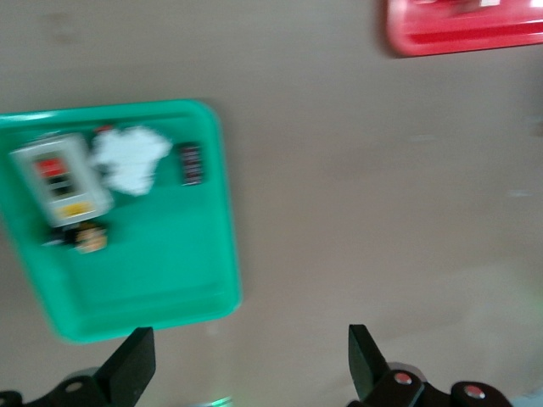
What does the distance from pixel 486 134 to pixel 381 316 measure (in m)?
0.375

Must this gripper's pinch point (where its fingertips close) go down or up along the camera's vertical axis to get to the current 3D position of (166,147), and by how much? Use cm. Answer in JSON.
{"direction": "up", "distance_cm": 13.8}

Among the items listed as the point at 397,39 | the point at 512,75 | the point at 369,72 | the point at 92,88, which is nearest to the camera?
the point at 92,88

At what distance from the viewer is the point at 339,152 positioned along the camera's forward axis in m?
0.479

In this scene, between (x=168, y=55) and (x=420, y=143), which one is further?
(x=420, y=143)

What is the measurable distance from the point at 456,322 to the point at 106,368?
75.9 centimetres

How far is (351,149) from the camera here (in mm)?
481

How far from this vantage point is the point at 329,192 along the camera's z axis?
0.503m

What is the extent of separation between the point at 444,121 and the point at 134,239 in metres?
0.489

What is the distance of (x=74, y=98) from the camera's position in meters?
0.379

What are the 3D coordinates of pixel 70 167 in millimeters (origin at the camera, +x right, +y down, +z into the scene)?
(-228, -45, 366)

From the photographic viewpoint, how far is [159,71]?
387 mm

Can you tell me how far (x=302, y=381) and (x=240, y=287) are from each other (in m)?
0.285

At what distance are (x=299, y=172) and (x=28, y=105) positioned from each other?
341 mm

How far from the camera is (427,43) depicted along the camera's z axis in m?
0.426

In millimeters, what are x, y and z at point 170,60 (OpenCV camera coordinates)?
(-122, -173, 384)

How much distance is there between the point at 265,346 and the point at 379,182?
360 millimetres

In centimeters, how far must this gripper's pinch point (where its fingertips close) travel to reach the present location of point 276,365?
53.2

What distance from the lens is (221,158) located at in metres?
0.444

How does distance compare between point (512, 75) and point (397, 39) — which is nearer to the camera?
point (397, 39)

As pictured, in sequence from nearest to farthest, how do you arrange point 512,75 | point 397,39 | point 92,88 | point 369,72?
point 92,88 → point 397,39 → point 369,72 → point 512,75

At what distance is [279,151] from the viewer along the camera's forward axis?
1.505 feet

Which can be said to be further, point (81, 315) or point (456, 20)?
point (81, 315)

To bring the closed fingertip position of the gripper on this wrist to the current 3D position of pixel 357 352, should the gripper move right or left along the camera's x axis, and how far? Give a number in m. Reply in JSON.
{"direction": "right", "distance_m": 0.044}

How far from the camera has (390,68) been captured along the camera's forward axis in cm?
44.3

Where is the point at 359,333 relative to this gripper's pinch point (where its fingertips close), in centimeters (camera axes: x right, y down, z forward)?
(4.6, -0.9, -2.8)

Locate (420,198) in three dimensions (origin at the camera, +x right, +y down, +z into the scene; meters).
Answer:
(0.242, -0.014, 0.543)
